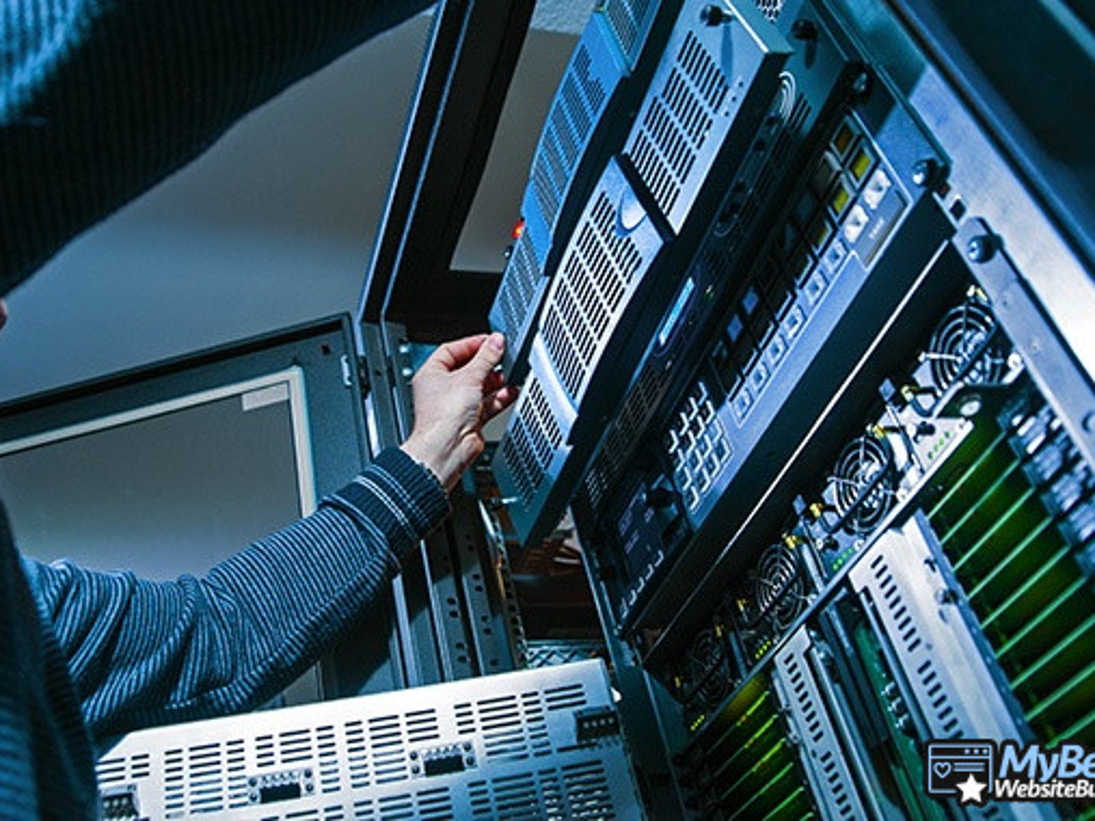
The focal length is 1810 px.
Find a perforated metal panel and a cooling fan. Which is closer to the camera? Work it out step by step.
Perforated metal panel: at (391, 757), depth ~ 147.3 cm
Cooling fan: at (862, 485), depth ~ 126.8 cm
Compare the depths: 126.8 < 147.3
Closer: cooling fan
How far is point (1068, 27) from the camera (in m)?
0.984
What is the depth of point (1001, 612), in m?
1.118
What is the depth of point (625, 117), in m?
1.440
